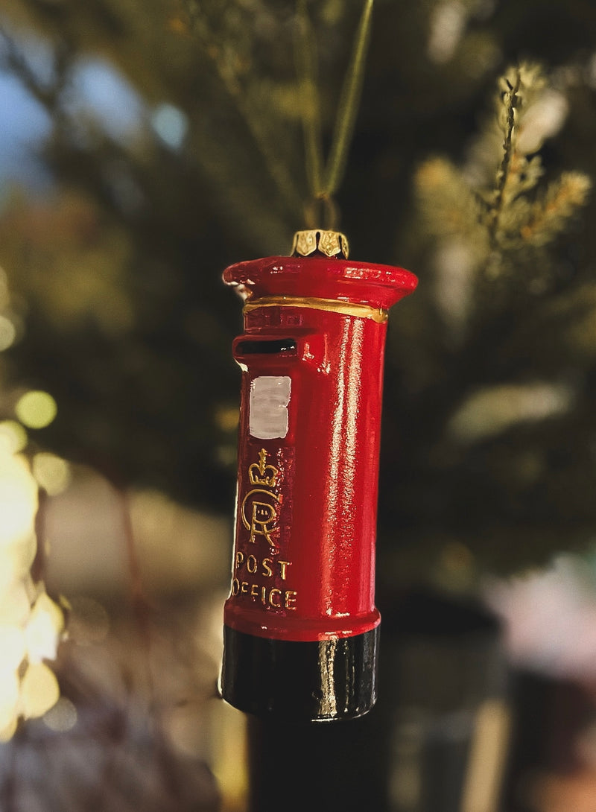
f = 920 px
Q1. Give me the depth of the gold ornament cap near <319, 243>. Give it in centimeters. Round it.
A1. 22 cm

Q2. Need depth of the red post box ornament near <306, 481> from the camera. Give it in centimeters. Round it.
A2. 22 cm

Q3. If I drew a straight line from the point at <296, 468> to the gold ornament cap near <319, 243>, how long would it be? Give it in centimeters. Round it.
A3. 5 cm

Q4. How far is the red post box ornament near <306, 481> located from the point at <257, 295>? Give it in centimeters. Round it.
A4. 5 cm

